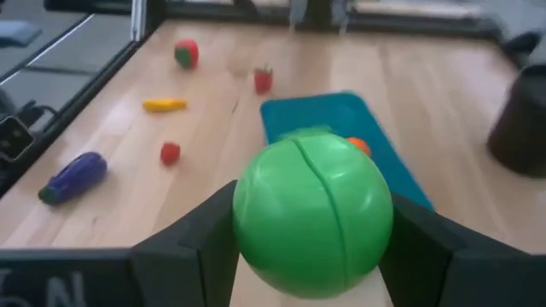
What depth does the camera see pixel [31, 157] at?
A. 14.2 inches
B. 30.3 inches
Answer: A. 14.2 inches
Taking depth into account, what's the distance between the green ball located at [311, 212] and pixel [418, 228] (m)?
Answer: 0.027 metres
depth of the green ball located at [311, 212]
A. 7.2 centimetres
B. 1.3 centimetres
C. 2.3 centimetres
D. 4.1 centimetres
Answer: A. 7.2 centimetres
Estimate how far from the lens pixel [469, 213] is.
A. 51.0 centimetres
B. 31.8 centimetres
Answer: B. 31.8 centimetres
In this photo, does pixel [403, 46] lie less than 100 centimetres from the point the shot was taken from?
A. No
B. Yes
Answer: B. Yes
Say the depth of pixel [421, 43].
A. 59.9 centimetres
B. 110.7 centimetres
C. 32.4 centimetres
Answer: A. 59.9 centimetres
